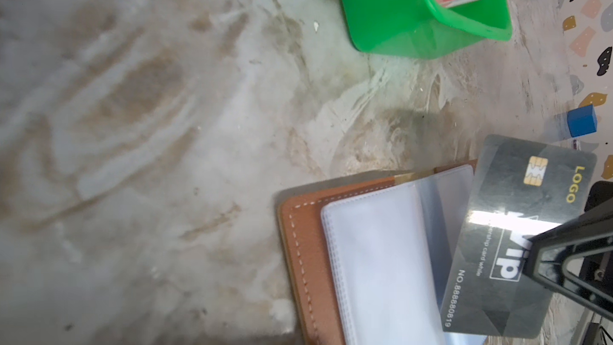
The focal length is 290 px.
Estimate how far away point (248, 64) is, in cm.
9.4
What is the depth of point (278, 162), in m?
0.10
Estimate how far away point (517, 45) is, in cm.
30.5
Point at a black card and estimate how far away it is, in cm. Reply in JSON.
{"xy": [488, 255], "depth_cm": 13.0}
